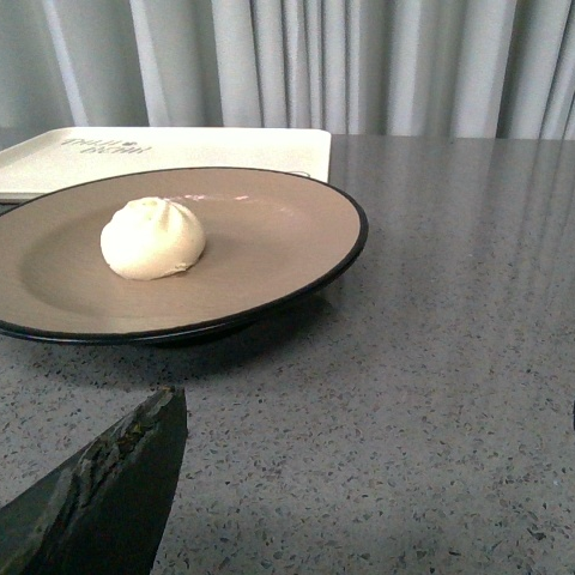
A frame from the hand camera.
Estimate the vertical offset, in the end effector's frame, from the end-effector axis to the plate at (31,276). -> down by 5.0 cm
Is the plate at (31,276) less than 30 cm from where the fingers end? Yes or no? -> yes
